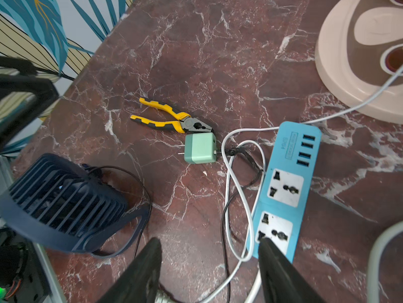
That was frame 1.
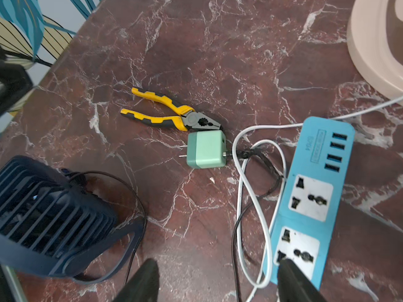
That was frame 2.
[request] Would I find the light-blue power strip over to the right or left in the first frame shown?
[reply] right
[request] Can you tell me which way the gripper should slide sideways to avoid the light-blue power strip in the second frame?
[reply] left
